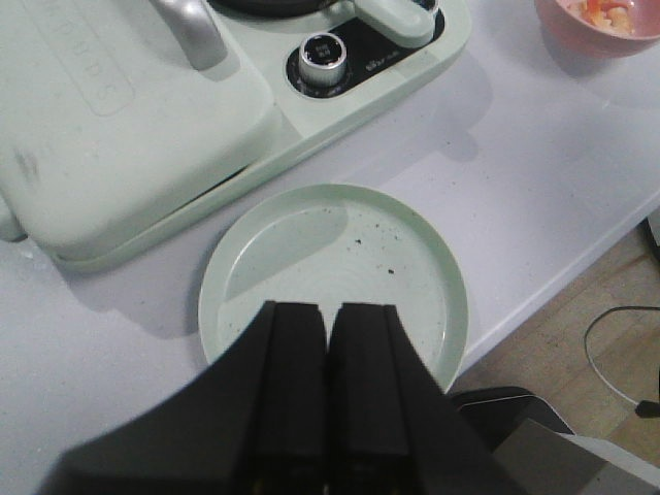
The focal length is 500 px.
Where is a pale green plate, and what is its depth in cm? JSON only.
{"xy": [326, 244], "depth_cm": 37.7}
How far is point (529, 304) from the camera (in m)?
0.378
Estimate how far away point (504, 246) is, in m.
0.391
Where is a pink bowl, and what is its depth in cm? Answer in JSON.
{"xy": [573, 31], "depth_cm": 41.6}
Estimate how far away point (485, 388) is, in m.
1.119
